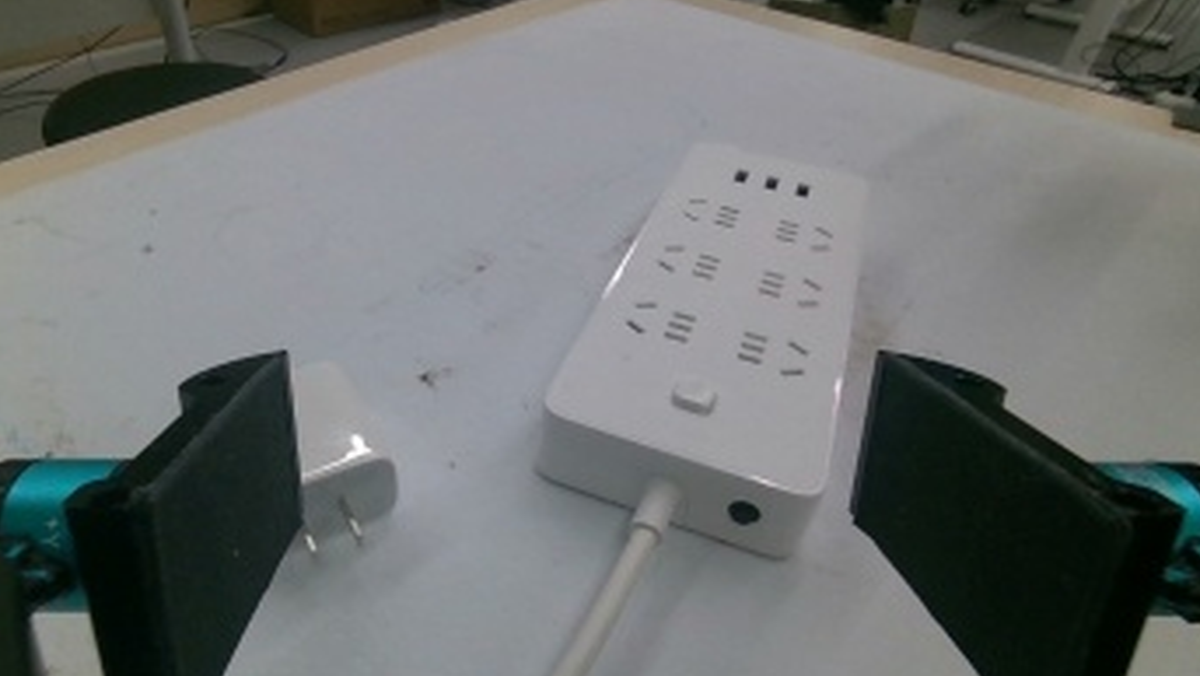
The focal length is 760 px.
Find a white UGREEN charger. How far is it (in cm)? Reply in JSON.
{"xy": [348, 471], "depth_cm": 21.4}
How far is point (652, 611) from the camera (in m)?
0.22
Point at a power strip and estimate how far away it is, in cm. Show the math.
Location: (694, 397)
Edge pixels: (606, 294), (840, 377)
Span in pixels = √((840 − 606)² + (377 − 294)²) = 248 px
Real span ≈ 8.4 cm
Distance from the camera = focal length × real span / span in pixels = 760 × 8.4 / 248 = 25.7 cm
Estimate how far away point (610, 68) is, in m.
0.53
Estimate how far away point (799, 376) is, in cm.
24.9
